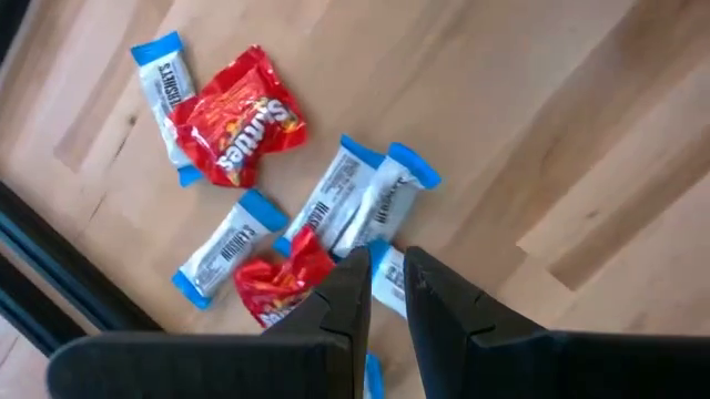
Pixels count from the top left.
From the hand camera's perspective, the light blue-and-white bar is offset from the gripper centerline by 6 centimetres down.
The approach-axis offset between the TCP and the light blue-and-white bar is 9 centimetres.
